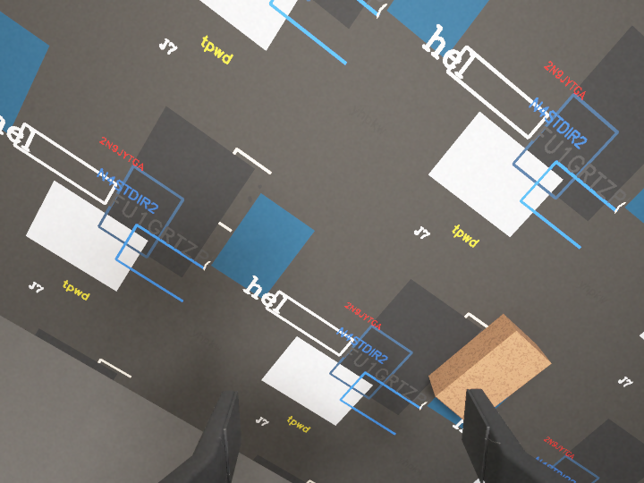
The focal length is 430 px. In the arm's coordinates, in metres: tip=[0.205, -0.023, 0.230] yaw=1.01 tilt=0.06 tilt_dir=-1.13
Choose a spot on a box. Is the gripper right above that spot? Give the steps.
Box: at (488, 366)
Spot straight below the gripper: (345, 270)
Error right in the image ≈ 0.091 m
Error up in the image ≈ -0.054 m
Image right, in the arm's axes = (cos(yaw), sin(yaw)) = (cos(1.01), sin(1.01)) = (0.532, 0.847)
Image up, in the arm's axes = (-sin(yaw), cos(yaw)) = (-0.847, 0.532)
Move = error right · image right + error up · image up = 0.091 · (0.532, 0.847) + (-0.054) · (-0.847, 0.532) = (0.094, 0.048) m
Goal = tip + move = (0.205, -0.023) + (0.094, 0.048) = (0.299, 0.025) m
Length of the move = √(0.094² + 0.048²) = 0.106 m
Lined up (within 0.02 m)? 0.106 ≥ 0.02, so no
